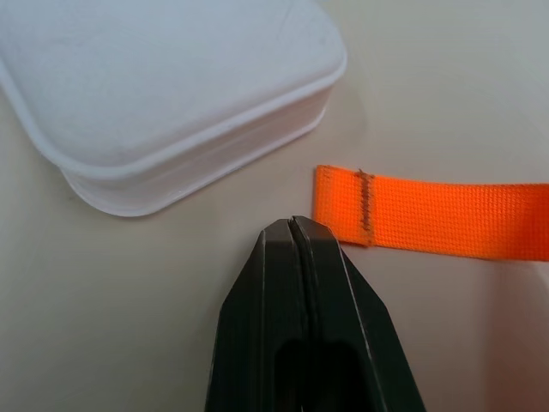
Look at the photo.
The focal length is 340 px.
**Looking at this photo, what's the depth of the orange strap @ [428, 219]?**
4.1 inches

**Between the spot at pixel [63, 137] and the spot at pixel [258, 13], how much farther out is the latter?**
0.8 inches

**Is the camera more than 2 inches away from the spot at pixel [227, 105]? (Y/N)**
Y

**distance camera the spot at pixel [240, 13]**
3.7 inches

